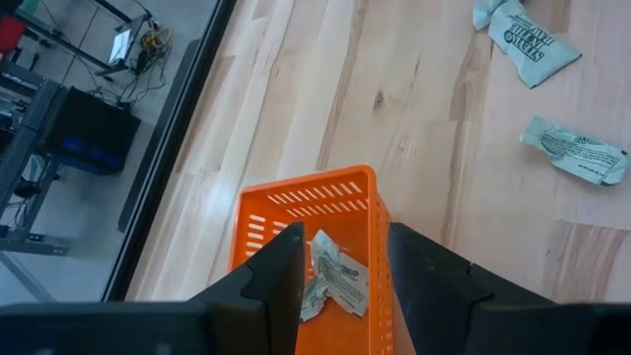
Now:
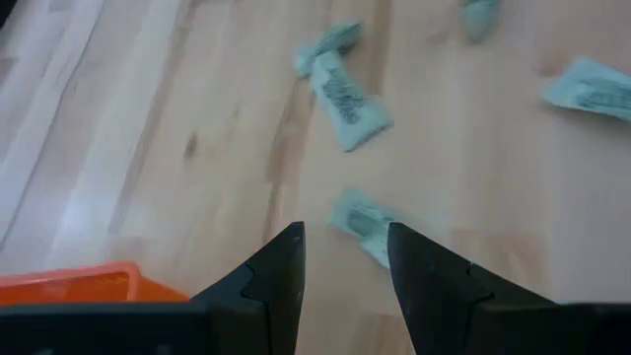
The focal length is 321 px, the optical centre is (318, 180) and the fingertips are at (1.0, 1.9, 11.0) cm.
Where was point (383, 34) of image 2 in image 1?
out of view
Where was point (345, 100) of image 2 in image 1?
[528, 41]
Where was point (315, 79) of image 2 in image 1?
[495, 28]
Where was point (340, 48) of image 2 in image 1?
out of view
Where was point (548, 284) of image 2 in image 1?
out of view
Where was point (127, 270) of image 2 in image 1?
[366, 171]
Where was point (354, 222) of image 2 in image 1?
[546, 143]
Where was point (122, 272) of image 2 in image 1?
[362, 172]
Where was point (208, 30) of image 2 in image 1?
[384, 7]
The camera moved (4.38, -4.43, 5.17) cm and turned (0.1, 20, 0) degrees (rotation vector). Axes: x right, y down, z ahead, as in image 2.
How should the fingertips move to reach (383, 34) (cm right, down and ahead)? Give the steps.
In image 1: out of view, so can't triangulate
Depth by eye ≈ 21.6 cm
Right of the camera = (x − centre x) × depth / focal length = (383 − 318) × 21.6 / 321 = 4.4 cm
Down from the camera = (y − centre y) × depth / focal length = (34 − 180) × 21.6 / 321 = -9.8 cm
From the fingertips = (right, down, depth) − fingertips = (4.4, -9.8, 21.6) − (1.0, 1.9, 11.0) = (3.4, -11.7, 10.6) cm
Is that point where the fingertips would close? no
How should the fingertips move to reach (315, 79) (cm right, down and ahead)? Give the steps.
In image 1: (495, 28)
Lens distortion: small
With the camera's turn undone = (495, 28) rotated by (-0.1, -20, 0) degrees = (368, 46)
Shift in x = 368 − 315 = 53 px
Pixels from centre = 368 − 318 = 50 px
Depth = (focal length × move right − pixels from centre × move ahead) / shift = (321 × 4.38 − 50 × 5.17) / 53 = (1405.98 − 258.5) / 53 = 1147.48 / 53 = 21.7 cm
Right of the camera = (x − centre x) × depth / focal length = (315 − 318) × 21.7 / 321 = -0.2 cm
Down from the camera = (y − centre y) × depth / focal length = (79 − 180) × 21.7 / 321 = -6.8 cm
From the fingertips = (right, down, depth) − fingertips = (-0.2, -6.8, 21.7) − (1.0, 1.9, 11.0) = (-1.2, -8.7, 10.7) cm
Is that point where the fingertips would close? no
